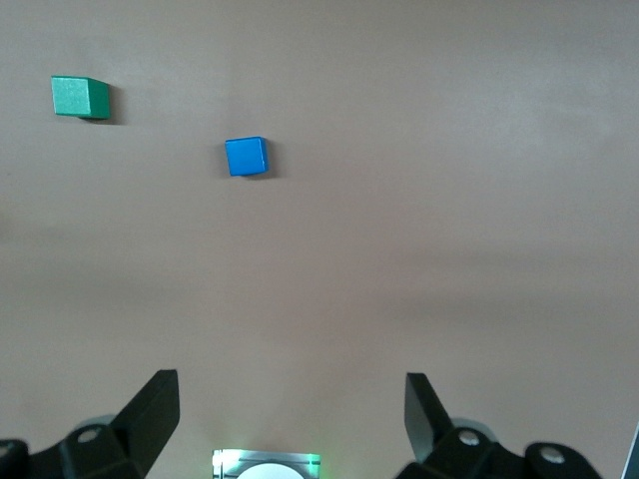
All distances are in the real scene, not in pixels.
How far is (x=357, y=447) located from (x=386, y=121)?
569 mm

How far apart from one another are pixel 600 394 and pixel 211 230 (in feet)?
2.408

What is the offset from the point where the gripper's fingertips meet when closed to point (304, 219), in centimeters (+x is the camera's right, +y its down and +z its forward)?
(-1.7, -9.4, 43.7)

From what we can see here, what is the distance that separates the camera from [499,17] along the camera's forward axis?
21.30 inches

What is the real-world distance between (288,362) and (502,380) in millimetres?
377

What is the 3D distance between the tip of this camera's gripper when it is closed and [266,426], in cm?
59.4

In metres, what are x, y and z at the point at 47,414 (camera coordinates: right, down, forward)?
(-0.483, 0.305, 0.673)

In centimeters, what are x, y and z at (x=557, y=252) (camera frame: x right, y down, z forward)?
(38.1, 1.9, 62.0)

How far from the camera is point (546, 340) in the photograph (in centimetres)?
65.6

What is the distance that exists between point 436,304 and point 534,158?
0.897 ft

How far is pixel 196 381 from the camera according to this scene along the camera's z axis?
2.172 feet

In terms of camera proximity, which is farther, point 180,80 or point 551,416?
point 551,416

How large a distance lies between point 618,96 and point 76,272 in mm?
876

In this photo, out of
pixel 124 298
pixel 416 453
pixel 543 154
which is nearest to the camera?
pixel 416 453

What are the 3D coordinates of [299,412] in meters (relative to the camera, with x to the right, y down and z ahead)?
(-0.041, 0.303, 0.680)

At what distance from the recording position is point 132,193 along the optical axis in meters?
0.587

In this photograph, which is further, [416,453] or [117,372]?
[117,372]

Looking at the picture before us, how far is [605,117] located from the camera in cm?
57.4

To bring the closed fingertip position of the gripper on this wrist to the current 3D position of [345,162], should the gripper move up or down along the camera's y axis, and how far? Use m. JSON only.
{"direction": "up", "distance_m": 0.179}

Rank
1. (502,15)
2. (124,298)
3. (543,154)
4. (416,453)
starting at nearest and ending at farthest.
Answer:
(416,453) → (502,15) → (543,154) → (124,298)

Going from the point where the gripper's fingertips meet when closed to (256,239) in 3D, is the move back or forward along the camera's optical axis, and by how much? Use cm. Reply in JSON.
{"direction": "forward", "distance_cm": 44.3}

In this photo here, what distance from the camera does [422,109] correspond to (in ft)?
1.859

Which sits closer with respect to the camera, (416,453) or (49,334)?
(416,453)

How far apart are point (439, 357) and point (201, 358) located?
0.406 metres

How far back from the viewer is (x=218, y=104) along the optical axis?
560mm

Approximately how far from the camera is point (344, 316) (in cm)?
63.9

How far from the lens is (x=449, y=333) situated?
650 mm
